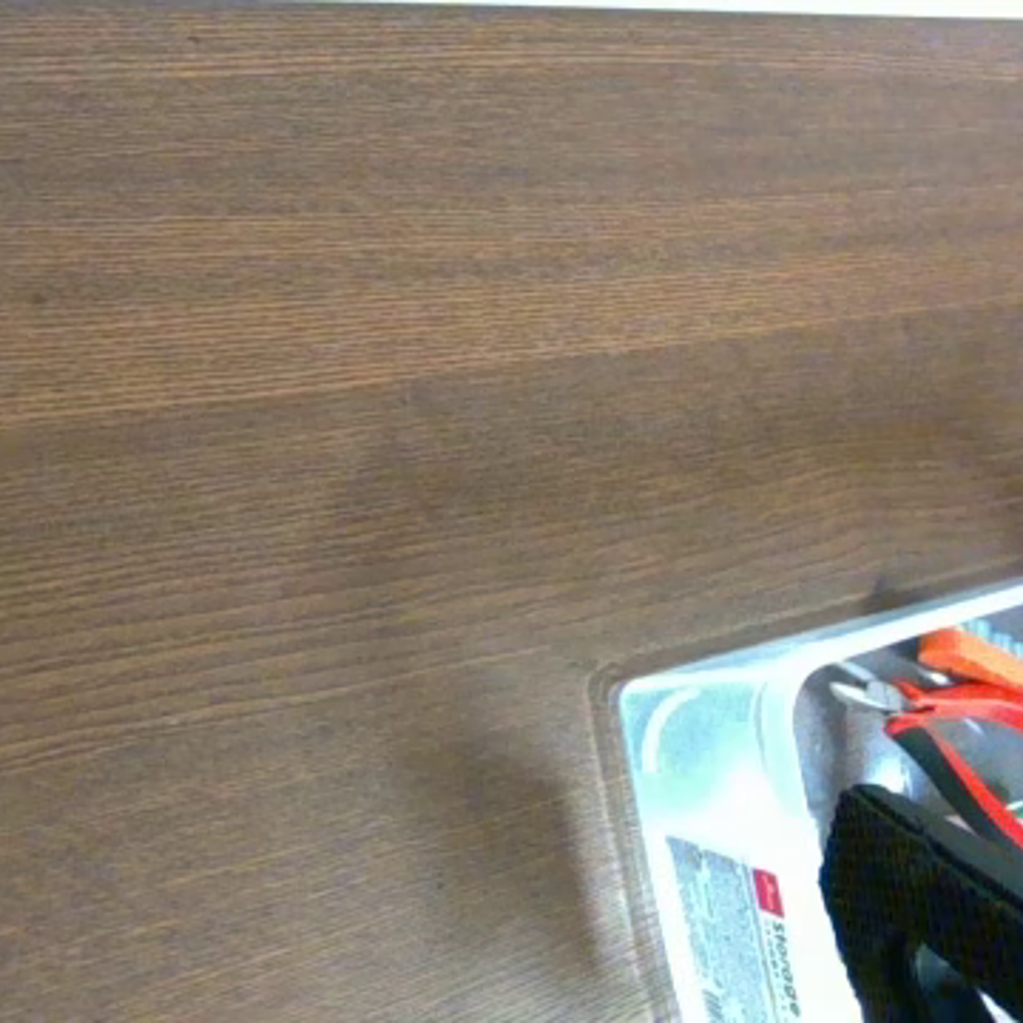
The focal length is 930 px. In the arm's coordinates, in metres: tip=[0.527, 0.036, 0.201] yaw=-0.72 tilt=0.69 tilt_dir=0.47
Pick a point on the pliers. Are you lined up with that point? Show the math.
Pliers: at (970, 700)
Going straight down, the gripper lands at: (198, 733)
Error right in the image ≈ 0.304 m
Error up in the image ≈ 0.010 m
Image right, in the arm's axes = (cos(yaw), sin(yaw)) = (cos(-0.72), sin(-0.72)) = (0.752, -0.659)
Image up, in the arm's axes = (-sin(yaw), cos(yaw)) = (0.659, 0.752)
Move = error right × image right + error up × image up = 0.304 × (0.752, -0.659) + 0.010 × (0.659, 0.752) = (0.235, -0.193) m
New position = tip + move = (0.527, 0.036) + (0.235, -0.193) = (0.762, -0.157) m
Distance to move = √(0.235² + (-0.193)²) = 0.304 m
Lined up (within 0.02 m)? 0.304 ≥ 0.02, so no
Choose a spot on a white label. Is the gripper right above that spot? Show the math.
White label: at (728, 893)
Going straight down, the gripper lands at: (198, 733)
Error right in the image ≈ 0.156 m
Error up in the image ≈ -0.047 m
Image right, in the arm's axes = (cos(yaw), sin(yaw)) = (cos(-0.72), sin(-0.72)) = (0.752, -0.659)
Image up, in the arm's axes = (-sin(yaw), cos(yaw)) = (0.659, 0.752)
Move = error right × image right + error up × image up = 0.156 × (0.752, -0.659) + (-0.047) × (0.659, 0.752) = (0.086, -0.138) m
New position = tip + move = (0.527, 0.036) + (0.086, -0.138) = (0.613, -0.102) m
Distance to move = √(0.086² + (-0.138)²) = 0.163 m
Lined up (within 0.02 m)? 0.163 ≥ 0.02, so no
